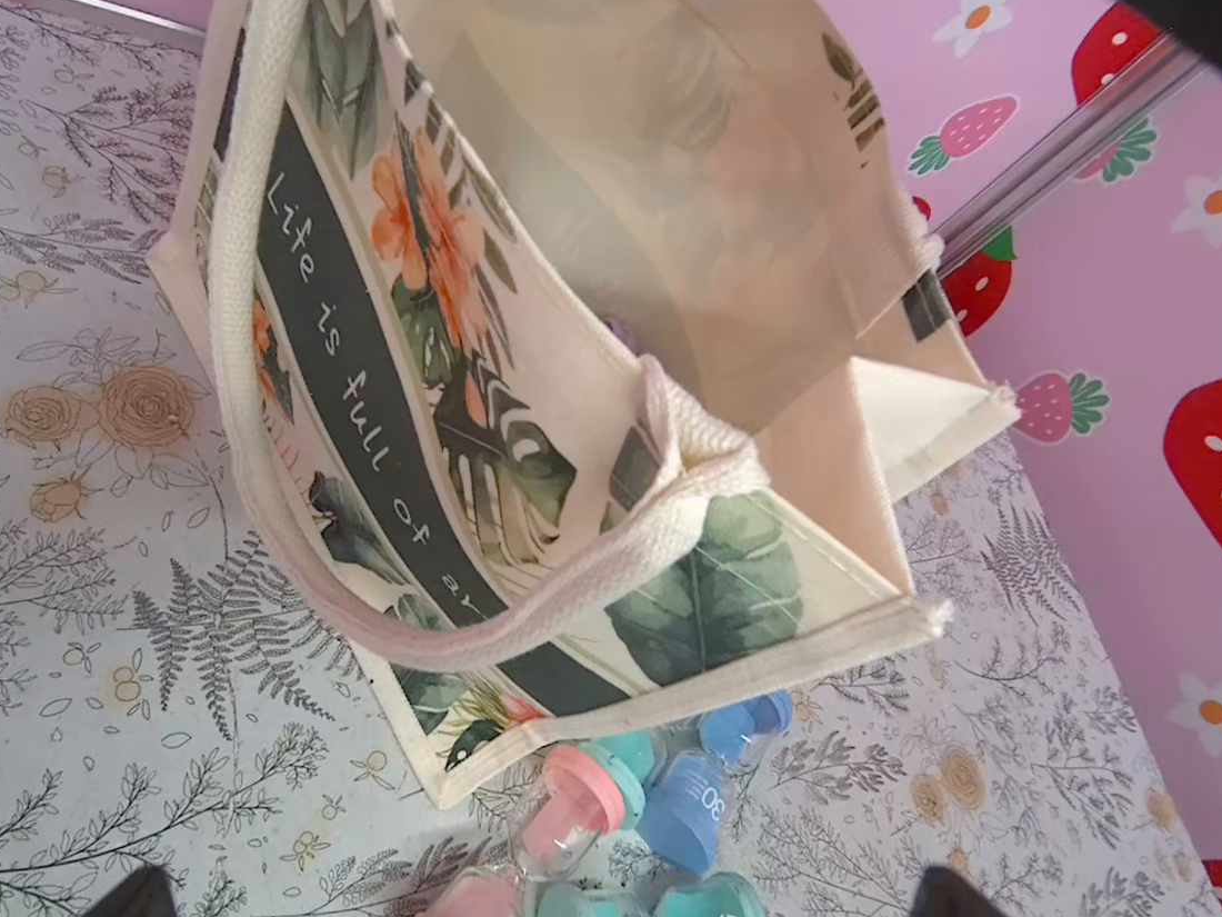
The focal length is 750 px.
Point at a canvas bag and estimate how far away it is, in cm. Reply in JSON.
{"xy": [568, 161], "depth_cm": 27.8}
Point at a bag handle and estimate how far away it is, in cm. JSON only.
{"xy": [708, 454], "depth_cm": 15.6}
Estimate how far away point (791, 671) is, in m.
0.19
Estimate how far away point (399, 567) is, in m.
0.29
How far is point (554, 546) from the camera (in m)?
0.20
